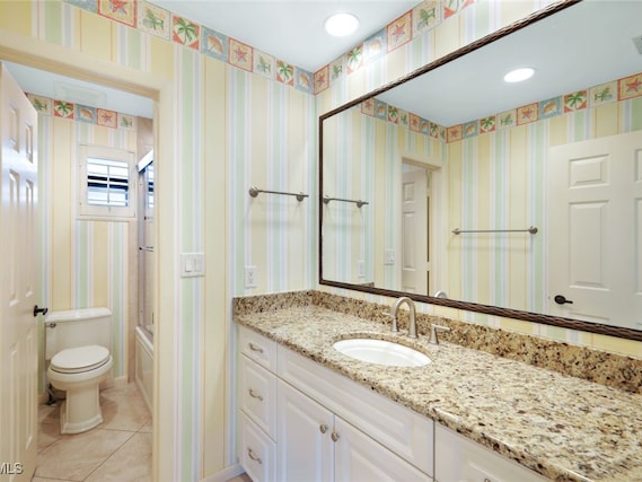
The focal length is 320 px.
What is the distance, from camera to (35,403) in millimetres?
1687

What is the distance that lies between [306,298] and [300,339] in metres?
0.67

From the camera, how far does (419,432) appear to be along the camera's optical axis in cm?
87

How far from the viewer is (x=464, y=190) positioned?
1377mm

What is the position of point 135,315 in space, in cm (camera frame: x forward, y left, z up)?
(280, 165, -66)

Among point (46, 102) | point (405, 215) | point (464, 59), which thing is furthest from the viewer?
point (46, 102)

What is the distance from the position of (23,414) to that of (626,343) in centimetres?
242

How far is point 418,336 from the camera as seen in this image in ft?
4.66

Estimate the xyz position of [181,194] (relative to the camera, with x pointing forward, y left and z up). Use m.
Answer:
(1.55, 0.69, 0.23)

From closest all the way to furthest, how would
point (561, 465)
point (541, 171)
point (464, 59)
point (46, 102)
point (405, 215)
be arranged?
point (561, 465) → point (541, 171) → point (464, 59) → point (405, 215) → point (46, 102)

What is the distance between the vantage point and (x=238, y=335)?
173 cm

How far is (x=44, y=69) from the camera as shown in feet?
4.19

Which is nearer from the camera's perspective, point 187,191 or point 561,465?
point 561,465

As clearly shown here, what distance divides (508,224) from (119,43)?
179cm

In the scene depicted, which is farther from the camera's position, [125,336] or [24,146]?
[125,336]

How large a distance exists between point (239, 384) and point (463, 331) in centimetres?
114

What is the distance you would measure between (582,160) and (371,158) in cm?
93

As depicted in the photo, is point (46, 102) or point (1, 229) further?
point (46, 102)

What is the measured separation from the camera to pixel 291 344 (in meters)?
1.29

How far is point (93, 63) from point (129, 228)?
1791mm

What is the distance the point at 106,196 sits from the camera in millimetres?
2690

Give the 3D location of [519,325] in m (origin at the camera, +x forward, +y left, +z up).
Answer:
(1.18, -0.70, -0.30)

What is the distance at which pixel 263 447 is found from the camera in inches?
58.9
